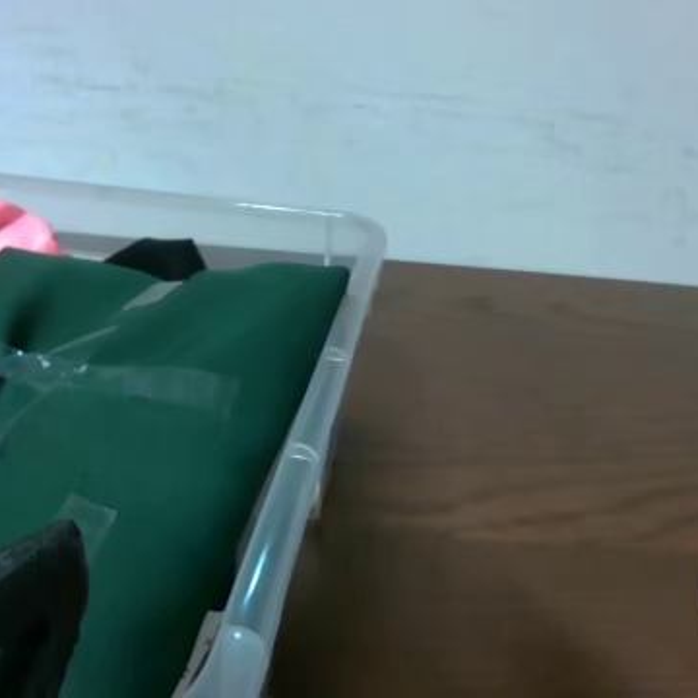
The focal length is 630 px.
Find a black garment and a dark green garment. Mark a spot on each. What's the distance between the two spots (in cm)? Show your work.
Black garment: pixel (169, 260), depth ≈ 32.8 cm
Dark green garment: pixel (148, 435), depth ≈ 17.1 cm
Difference in the image plane ≈ 8.5 cm
Depth difference = 32.8 - 17.1 = 15.7 cm
Distance = √(difference in the image plane² + depth difference²) = √(8.5² + 15.7²) = 17.9 cm
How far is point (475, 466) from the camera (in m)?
0.370
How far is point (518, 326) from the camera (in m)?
0.526
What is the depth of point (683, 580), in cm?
31.1
